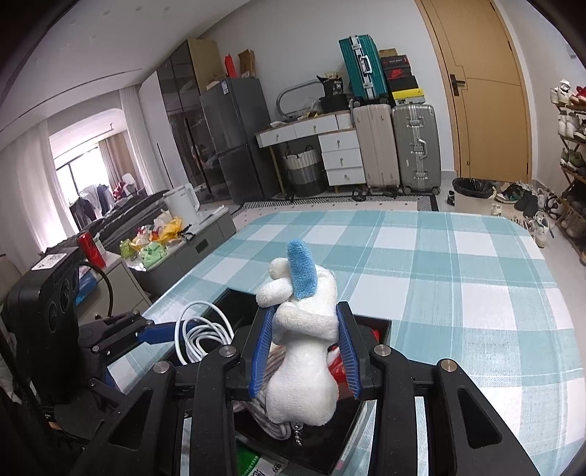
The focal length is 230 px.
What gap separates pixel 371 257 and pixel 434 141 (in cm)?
155.8

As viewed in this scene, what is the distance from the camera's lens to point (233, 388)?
6.5cm

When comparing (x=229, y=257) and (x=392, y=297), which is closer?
(x=392, y=297)

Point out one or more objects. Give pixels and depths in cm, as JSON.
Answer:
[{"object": "plush", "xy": [308, 352], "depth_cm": 10.3}]

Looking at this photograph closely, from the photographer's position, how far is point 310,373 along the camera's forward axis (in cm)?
9.6

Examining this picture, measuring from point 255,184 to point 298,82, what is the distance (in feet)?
4.00

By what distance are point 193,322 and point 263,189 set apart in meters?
2.27

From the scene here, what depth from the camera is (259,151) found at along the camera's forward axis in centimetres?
212.4

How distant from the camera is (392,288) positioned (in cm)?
28.4

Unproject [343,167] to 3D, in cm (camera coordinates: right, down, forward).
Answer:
(34.3, -74.6, 182.5)

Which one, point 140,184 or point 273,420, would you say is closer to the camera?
point 273,420

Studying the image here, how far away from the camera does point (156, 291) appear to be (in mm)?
820

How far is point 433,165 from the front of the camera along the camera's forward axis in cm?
144.1

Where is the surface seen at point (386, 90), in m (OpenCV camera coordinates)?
(0.645, -1.281, 1.334)

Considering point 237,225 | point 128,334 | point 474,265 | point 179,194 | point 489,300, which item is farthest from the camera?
point 237,225

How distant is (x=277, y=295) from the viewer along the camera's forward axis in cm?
10.9

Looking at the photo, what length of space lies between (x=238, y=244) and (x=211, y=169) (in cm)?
251.1

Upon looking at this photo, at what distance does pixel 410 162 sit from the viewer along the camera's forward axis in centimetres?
152.0
